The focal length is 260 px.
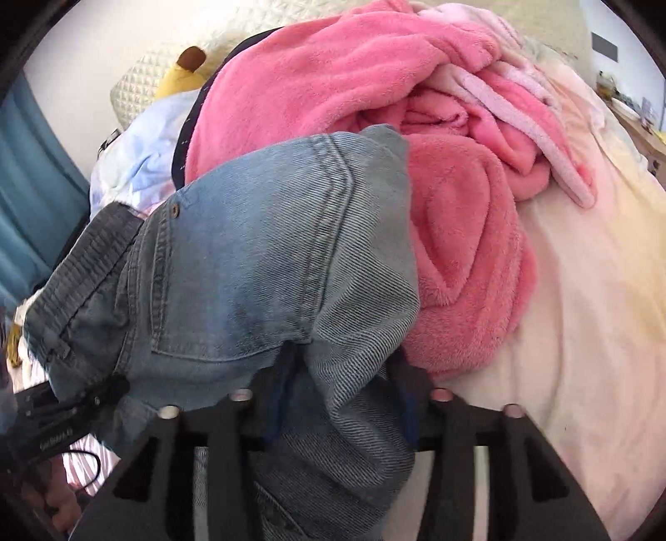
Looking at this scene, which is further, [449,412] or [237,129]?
[237,129]

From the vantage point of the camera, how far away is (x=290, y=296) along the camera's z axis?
10.2cm

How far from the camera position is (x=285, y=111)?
6.47 inches

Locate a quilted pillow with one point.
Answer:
[137, 83]

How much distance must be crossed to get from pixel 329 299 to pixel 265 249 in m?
0.037

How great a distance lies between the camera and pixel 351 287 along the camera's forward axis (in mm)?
87

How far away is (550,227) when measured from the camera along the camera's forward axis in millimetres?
175

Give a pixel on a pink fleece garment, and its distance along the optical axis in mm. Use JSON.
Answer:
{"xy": [333, 91], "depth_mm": 154}

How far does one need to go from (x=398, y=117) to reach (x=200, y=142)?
0.196 meters

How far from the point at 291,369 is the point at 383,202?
0.241 feet

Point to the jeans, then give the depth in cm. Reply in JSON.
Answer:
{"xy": [249, 271], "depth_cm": 11.1}

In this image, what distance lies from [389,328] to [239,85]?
24.8 cm

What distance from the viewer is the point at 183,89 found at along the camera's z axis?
18.55 inches

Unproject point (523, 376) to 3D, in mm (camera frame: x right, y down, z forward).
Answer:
(127, 66, 132)

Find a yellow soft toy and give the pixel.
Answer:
(182, 75)

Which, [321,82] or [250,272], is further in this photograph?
[321,82]

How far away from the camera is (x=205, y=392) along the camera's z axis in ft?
0.417

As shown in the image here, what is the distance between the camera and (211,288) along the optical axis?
0.128 meters

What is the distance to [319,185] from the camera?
0.098 metres

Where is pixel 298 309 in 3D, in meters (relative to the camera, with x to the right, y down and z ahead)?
(-0.016, 0.012, 0.102)

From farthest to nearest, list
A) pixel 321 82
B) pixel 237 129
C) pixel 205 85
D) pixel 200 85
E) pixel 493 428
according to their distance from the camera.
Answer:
pixel 200 85
pixel 205 85
pixel 237 129
pixel 321 82
pixel 493 428
